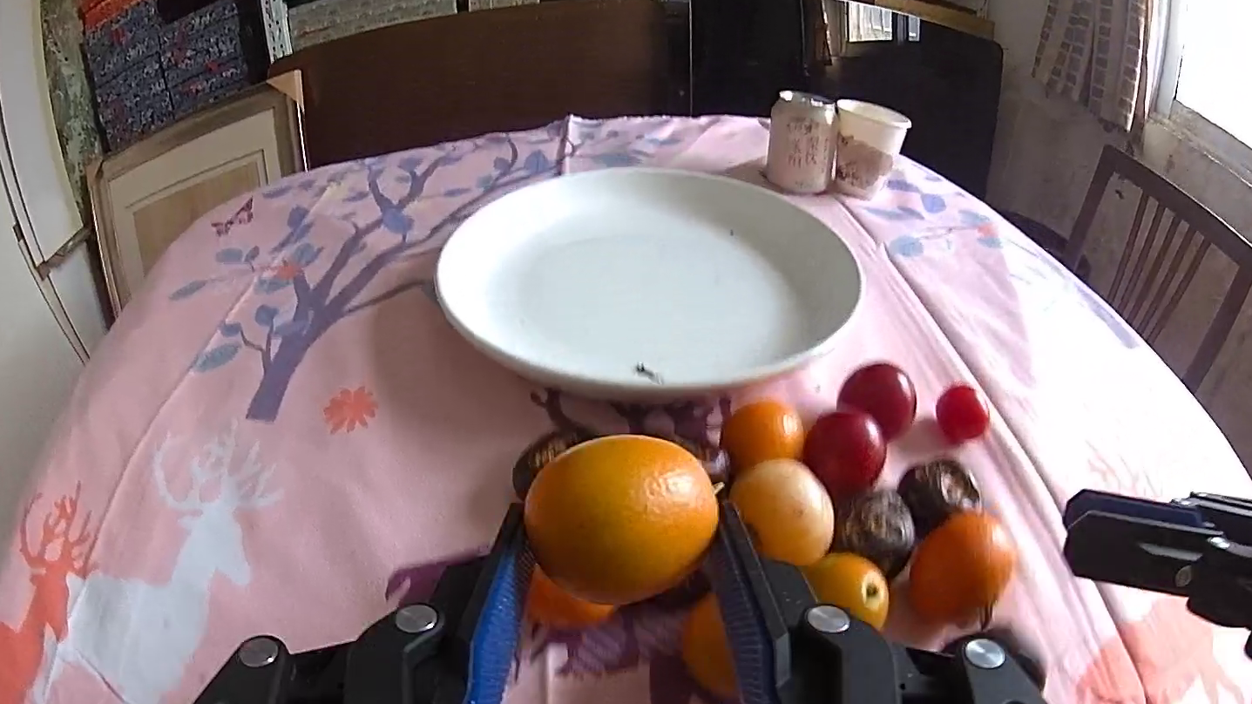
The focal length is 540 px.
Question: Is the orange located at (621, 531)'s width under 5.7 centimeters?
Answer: Yes

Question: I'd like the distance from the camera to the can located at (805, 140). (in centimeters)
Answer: The range from the camera to the can located at (805, 140) is 42.3 centimeters.

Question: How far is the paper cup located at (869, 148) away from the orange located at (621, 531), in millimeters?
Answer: Straight-line distance, the paper cup located at (869, 148) to the orange located at (621, 531): 462 millimeters.

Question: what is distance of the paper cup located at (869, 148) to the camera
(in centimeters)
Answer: The paper cup located at (869, 148) appears at a camera distance of 41.7 centimeters.

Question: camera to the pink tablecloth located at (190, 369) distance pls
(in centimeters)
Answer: The pink tablecloth located at (190, 369) has a depth from the camera of 27.9 centimeters.

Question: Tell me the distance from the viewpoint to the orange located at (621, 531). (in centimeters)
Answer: The camera is separated from the orange located at (621, 531) by 9.6 centimeters.

